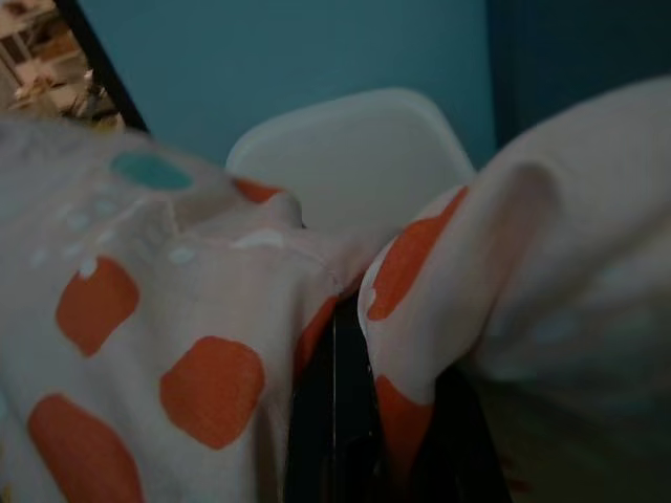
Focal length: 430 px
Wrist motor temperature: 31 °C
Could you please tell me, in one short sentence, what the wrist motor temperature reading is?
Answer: The wrist motor temperature is 31 °C.
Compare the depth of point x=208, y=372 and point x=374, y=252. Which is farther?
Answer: point x=374, y=252
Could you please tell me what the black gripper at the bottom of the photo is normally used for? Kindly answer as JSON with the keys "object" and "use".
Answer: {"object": "black gripper", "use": "grasping and moving objects"}
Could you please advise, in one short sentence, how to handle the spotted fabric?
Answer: Please move it slowly and gently so that it doesn't snag or tear.
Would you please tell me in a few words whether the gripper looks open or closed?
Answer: Closed, pinching the fabric.
